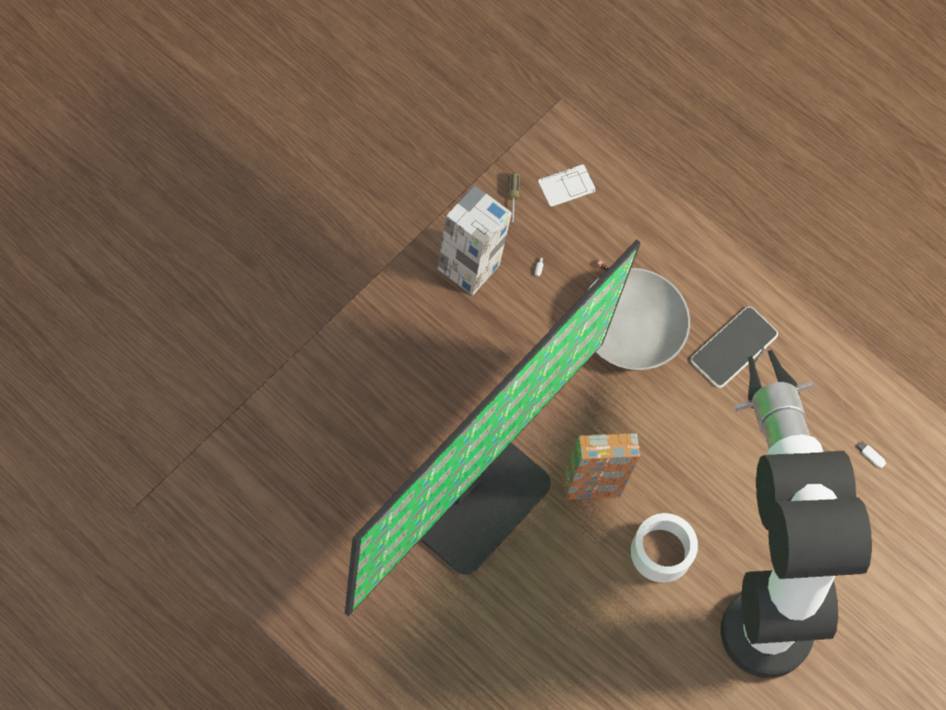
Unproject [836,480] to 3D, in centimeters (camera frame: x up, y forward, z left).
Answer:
(-17.8, 285.9, -51.7)

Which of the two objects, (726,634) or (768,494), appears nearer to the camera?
(768,494)

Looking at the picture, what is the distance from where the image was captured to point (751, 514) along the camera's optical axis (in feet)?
10.58

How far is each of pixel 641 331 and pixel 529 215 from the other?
0.28 metres

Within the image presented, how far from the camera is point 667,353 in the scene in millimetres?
3296

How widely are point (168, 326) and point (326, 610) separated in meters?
1.17

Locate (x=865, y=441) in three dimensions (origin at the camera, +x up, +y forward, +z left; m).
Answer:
(-0.141, 3.291, -0.641)

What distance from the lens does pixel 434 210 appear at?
4.26 meters

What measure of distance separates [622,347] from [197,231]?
122.8cm

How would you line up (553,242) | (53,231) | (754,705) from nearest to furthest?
(754,705) < (553,242) < (53,231)

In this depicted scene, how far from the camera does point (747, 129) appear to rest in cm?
440.4

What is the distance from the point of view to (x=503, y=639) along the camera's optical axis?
3.11m

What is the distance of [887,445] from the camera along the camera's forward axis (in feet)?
10.80

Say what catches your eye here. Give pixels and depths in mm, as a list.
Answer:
- USB stick (871, 455): 3273 mm
- bowl (646, 323): 3334 mm

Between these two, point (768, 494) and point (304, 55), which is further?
point (304, 55)

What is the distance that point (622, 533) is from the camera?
3.19 metres

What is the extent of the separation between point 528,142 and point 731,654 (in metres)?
0.94

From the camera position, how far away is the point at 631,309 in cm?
334.2
